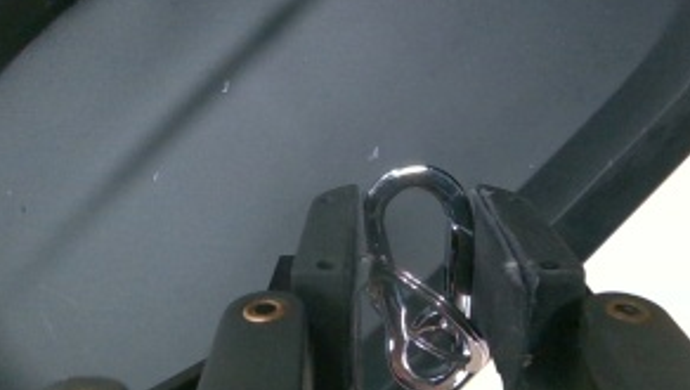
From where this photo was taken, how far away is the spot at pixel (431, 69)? 15.7 cm.
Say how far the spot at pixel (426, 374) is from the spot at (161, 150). 9.8 cm.
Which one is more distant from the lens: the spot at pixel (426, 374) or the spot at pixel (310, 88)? The spot at pixel (310, 88).
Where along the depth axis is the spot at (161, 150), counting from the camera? 15.2 cm.
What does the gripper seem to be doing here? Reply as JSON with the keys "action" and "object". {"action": "holding", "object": "shiny metal clip"}
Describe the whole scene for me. Two dark gripper fingers hold a shiny, looped piece of metal between them near the bottom of the view. Behind it is a smooth dark grey surface with a few small light specks and a raised edge on the right. Beyond that edge there is a bright white area.
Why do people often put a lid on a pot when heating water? A lid keeps heat and steam in, so the water boils sooner.
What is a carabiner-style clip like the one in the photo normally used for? It is normally used to fasten or hook things together, such as ropes, straps or keys.
